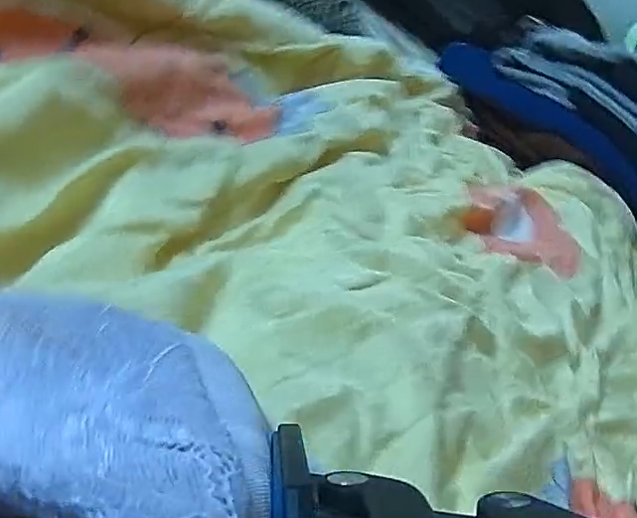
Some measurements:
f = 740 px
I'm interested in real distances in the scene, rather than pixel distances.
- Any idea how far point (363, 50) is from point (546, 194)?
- 16.2cm
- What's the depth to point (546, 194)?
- 46.4cm
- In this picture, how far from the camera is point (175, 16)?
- 36.9cm
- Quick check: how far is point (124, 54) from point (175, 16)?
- 6.4cm
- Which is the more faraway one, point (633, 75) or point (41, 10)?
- point (633, 75)
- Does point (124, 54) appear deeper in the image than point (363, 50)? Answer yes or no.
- no
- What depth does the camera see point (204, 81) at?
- 35.5cm
